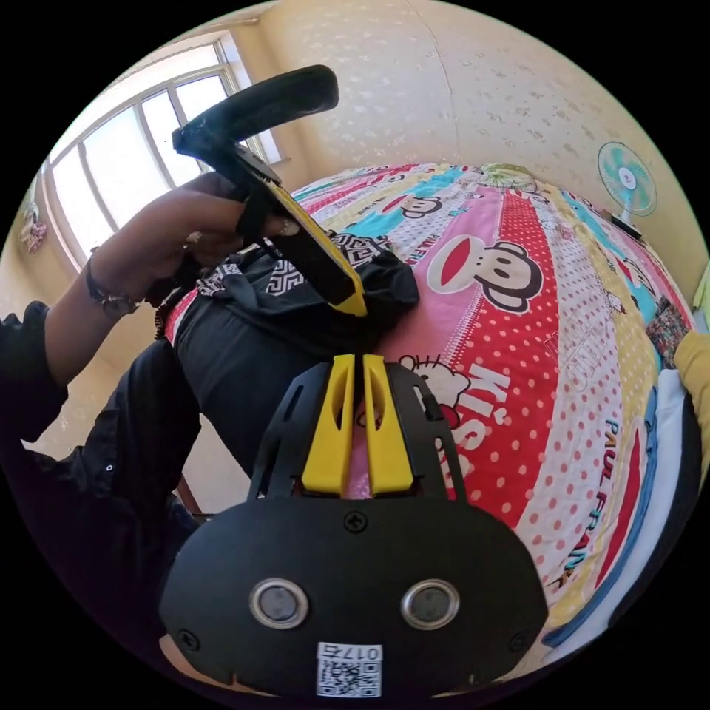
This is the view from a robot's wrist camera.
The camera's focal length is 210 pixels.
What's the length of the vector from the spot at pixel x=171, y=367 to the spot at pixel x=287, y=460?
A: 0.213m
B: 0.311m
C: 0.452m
C
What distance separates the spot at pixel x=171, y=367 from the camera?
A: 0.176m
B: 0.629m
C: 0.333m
C
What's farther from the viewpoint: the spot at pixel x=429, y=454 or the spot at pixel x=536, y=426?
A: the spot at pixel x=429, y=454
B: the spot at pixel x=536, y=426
B
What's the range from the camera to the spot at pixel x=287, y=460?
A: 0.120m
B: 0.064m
B
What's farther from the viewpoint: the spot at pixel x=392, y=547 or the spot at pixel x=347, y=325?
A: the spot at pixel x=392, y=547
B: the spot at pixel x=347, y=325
B
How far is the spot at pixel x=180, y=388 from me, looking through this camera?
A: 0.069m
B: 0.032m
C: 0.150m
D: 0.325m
D
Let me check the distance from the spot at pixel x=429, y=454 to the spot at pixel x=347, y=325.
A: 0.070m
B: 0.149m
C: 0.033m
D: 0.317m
B
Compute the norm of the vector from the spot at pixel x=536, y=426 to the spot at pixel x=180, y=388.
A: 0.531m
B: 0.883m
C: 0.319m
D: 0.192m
A
